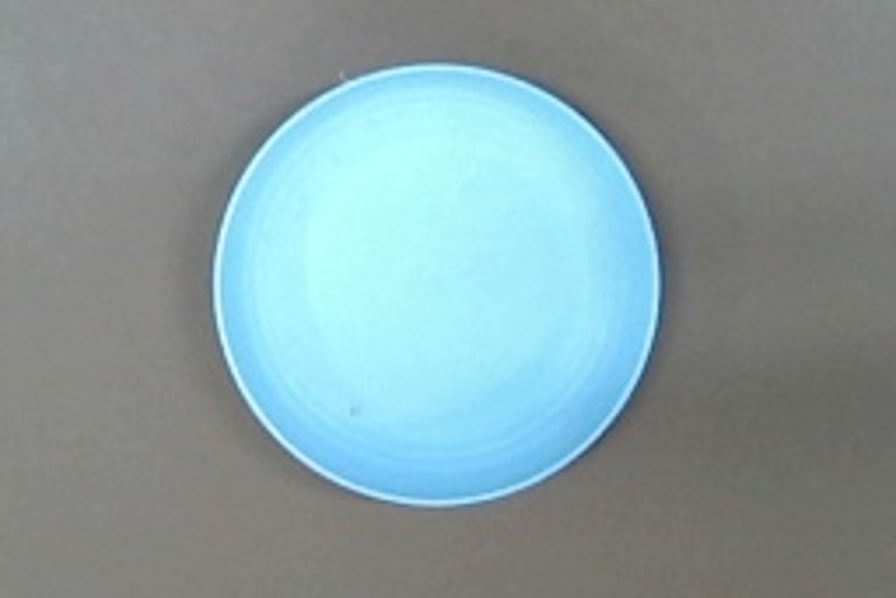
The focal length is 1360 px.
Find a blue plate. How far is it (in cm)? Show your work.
Position in the image: (435, 285)
Endpoints: (211, 285), (659, 285)
Size in pixels = 659 - 211 = 448 px
Physical size: about 20.2 cm
Distance = focal length * physical size / size in pixels = 1360 * 20.2 / 448 = 61.3 cm
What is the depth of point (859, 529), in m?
0.64
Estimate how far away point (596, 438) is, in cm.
61.5
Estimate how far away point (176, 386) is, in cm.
64.0
